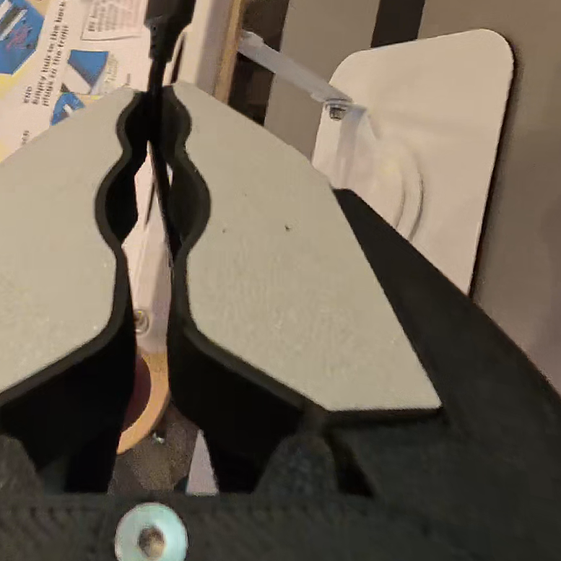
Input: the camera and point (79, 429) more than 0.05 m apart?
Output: Yes
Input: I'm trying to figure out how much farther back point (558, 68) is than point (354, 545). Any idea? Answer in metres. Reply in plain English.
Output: 0.266 m.
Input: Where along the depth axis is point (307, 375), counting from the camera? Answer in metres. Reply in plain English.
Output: 0.073 m, roughly.
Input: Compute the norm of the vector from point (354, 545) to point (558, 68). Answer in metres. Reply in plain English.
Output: I get 0.328 m.
